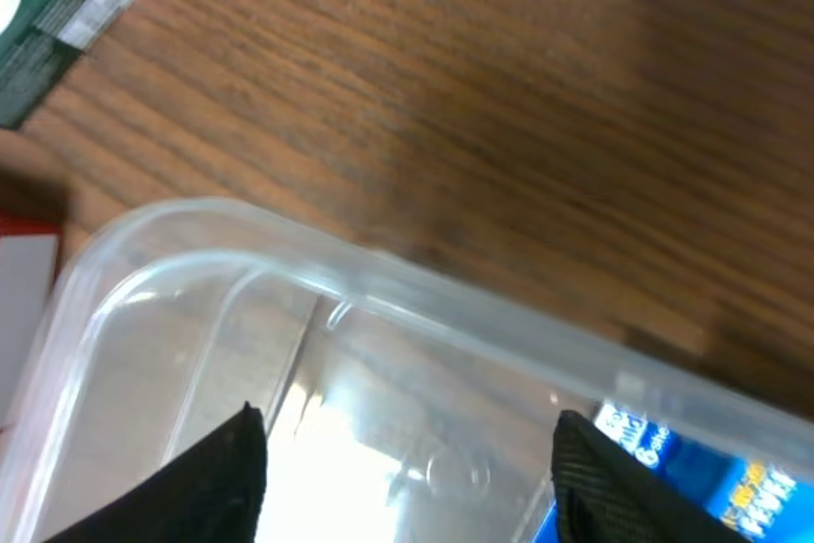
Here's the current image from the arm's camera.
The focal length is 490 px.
(1) so is the green box at x=9, y=44 left of the tool tip or what
Answer yes or no.
Solution: yes
(2) How far does the arm still need to advance before the fingertips are even with the green box at x=9, y=44? Use a full sentence.
Solution: The green box at x=9, y=44 lies ahead of the gripper tips, along the gripper axis, by 0.076 meters.
